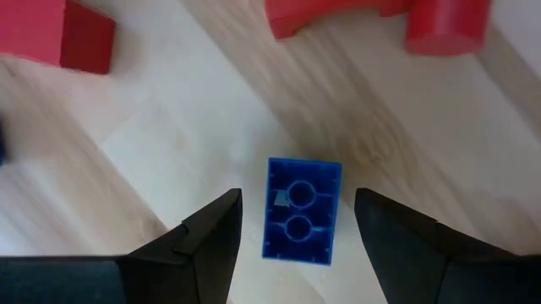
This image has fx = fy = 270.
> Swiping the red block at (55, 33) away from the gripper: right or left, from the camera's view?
left
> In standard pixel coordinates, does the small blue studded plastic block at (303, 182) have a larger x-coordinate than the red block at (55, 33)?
yes
